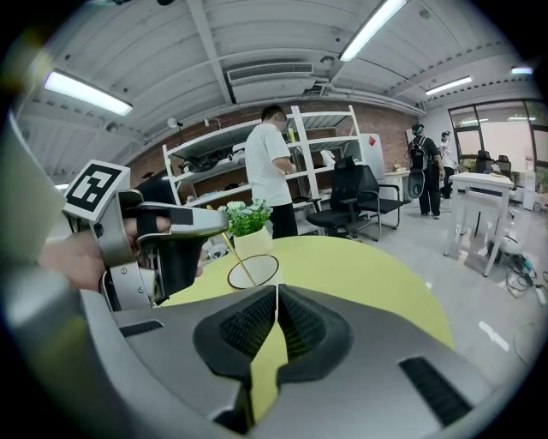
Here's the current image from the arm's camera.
(1) If I'm looking through this camera, how far away is the spot at x=243, y=285? No need to be exact. Use a full sentence.
Solution: The scene depth at the spot at x=243, y=285 is 0.2 metres.
(2) Compare the depth of the spot at x=235, y=185 and the spot at x=194, y=229. Which is farther? Use a full sentence.
Solution: For the spot at x=235, y=185 versus the spot at x=194, y=229, the deeper object is the spot at x=235, y=185.
(3) how far away is the spot at x=328, y=169 from the camera in this shot
No need to be exact. Use a full sentence.
Solution: The estimated depth of the spot at x=328, y=169 from the camera is 1.9 metres.
